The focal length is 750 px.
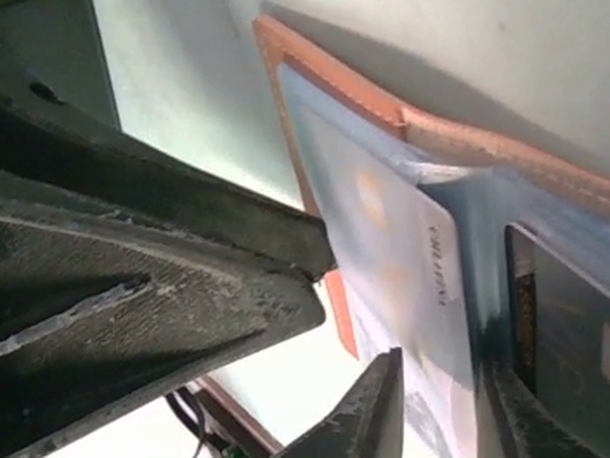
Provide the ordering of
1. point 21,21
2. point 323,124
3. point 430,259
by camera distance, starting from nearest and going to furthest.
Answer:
point 430,259 → point 323,124 → point 21,21

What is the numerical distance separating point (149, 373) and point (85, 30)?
0.549 ft

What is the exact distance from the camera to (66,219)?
15.3 cm

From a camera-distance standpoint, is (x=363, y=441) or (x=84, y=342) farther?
(x=84, y=342)

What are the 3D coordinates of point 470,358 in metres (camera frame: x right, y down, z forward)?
(0.031, 0.025, 0.138)

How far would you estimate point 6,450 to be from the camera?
6.60 inches

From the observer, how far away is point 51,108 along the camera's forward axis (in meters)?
0.194

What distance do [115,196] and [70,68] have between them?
131mm

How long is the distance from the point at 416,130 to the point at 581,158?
0.107ft

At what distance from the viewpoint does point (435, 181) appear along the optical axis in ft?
0.410

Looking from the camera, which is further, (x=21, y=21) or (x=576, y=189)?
(x=21, y=21)

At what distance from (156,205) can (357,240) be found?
0.051 meters

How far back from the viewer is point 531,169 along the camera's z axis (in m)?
0.109

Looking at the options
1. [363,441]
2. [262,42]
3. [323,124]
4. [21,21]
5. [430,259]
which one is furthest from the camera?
[21,21]

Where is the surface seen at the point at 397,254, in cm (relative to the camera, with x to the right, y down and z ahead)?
(1.9, 0.5, 14.9)

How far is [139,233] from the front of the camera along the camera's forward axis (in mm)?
155

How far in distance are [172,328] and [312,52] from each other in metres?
0.064

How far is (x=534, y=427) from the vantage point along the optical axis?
0.096 meters

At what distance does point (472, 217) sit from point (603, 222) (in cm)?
2.7

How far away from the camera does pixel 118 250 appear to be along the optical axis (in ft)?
0.518

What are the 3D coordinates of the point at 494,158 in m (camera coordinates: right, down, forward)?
(0.030, -0.011, 0.114)

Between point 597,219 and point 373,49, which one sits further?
point 373,49

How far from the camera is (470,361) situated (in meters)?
0.139
